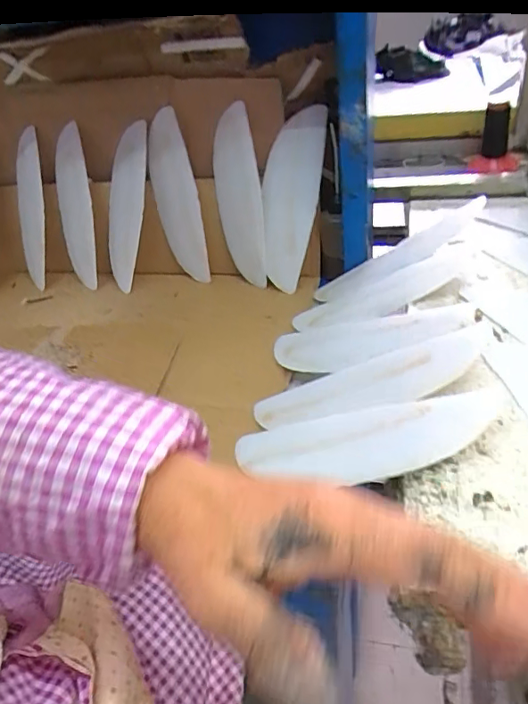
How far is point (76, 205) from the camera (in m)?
0.746
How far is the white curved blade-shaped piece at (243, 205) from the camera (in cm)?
75.3
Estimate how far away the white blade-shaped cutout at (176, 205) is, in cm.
72.2
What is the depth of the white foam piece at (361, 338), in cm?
50.6
